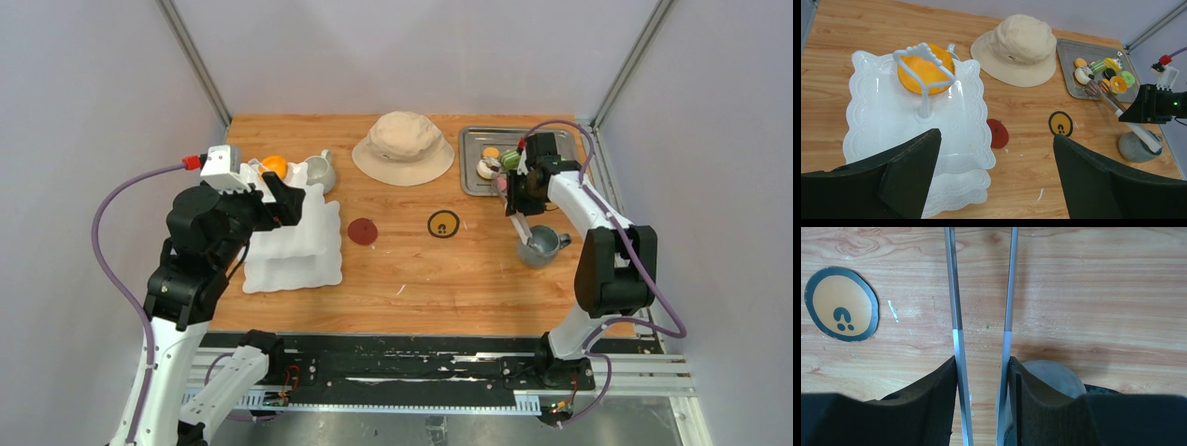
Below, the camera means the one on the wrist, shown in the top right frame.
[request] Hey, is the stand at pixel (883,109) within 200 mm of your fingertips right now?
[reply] Yep
